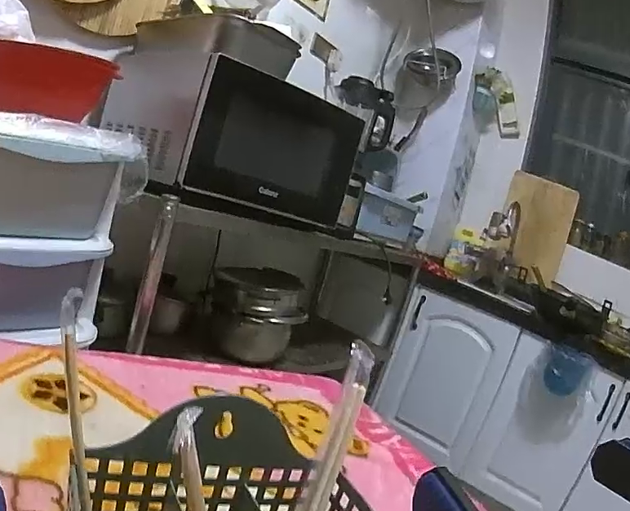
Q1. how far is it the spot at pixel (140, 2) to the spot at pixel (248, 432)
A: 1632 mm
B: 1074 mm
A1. B

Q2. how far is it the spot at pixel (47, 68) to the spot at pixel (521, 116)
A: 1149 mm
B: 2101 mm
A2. B

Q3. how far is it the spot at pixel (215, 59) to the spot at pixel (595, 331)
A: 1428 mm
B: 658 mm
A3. A

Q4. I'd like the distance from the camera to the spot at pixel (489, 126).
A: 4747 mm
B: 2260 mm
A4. B

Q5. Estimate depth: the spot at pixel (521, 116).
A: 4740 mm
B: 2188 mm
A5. B

